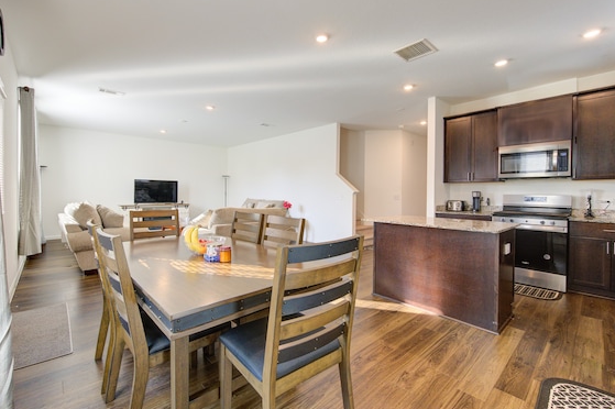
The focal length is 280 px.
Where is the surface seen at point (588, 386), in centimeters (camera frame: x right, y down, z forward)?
(173, 112, 185)

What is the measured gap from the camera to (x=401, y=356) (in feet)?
7.02

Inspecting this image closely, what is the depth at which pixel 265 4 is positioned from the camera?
2086 mm

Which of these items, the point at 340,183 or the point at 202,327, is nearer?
the point at 202,327

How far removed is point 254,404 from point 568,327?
109 inches

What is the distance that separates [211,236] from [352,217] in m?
3.89

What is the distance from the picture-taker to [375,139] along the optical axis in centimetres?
678

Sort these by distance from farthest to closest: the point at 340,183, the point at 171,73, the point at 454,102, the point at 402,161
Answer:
the point at 402,161, the point at 340,183, the point at 454,102, the point at 171,73

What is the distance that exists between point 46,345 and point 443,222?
3579 millimetres

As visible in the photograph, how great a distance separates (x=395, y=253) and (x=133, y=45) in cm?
342

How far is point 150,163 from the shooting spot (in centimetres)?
758

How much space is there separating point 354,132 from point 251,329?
6127 millimetres

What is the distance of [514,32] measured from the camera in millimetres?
2489

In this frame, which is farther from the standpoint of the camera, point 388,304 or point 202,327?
point 388,304

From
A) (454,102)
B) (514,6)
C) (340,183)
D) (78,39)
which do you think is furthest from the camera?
(340,183)

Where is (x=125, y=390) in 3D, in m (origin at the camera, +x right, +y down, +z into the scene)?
(-1.10, 1.12, 1.72)

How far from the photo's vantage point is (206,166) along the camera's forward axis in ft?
28.4

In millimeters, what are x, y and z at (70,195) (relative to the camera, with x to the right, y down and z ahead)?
(-5591, -234, 6482)

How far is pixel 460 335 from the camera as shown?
245cm

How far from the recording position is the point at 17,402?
1610 mm

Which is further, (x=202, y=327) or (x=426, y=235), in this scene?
(x=426, y=235)

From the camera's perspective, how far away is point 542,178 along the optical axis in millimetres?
3843

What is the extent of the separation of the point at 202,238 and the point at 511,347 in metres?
2.50
